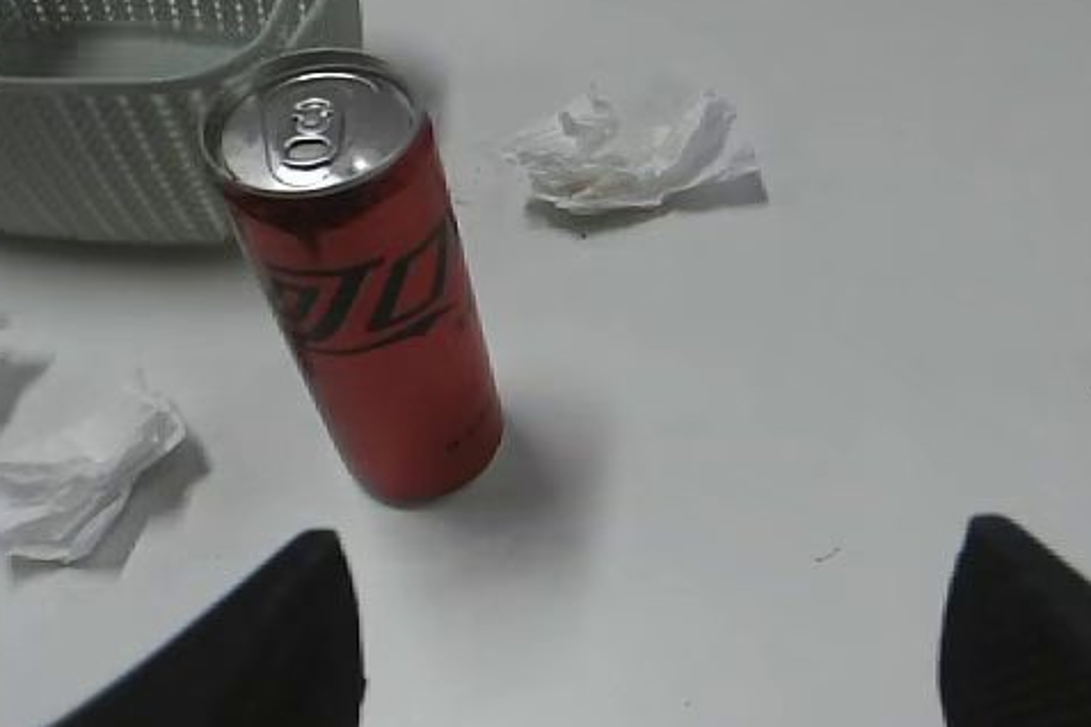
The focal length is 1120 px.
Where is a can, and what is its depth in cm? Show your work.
Position in the image: (321, 147)
Endpoints: (273, 312), (459, 235)
Apparent size = sqrt((459 - 273)^2 + (312 - 235)^2) = 201 px
True size ≈ 5.4 cm
Distance from the camera = focal length * true size / apparent size = 1120 * 5.4 / 201 = 30.1 cm
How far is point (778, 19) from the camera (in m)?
0.54
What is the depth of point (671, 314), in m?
0.43
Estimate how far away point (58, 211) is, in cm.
44.2
